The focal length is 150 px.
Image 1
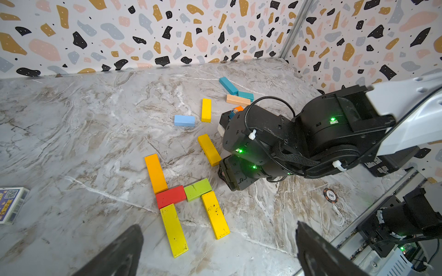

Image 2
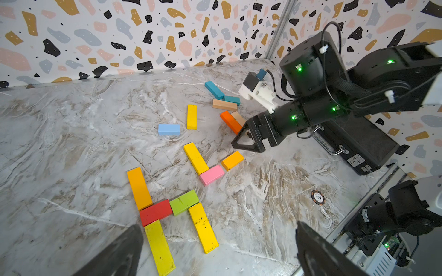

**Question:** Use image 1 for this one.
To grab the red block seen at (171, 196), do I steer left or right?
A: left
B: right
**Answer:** A

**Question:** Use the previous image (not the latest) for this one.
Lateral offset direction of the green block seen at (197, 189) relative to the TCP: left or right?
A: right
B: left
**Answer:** B

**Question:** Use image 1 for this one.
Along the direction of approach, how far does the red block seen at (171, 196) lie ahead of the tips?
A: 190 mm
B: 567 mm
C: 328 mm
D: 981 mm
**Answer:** A

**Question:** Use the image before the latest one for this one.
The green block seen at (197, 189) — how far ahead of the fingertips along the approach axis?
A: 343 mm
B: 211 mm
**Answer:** B

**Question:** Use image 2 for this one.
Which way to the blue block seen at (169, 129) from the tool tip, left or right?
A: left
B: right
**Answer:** A

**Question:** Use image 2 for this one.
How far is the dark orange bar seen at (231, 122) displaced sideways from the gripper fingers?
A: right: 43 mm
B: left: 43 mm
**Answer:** A

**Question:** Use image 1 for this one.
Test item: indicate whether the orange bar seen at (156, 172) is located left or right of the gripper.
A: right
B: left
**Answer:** B

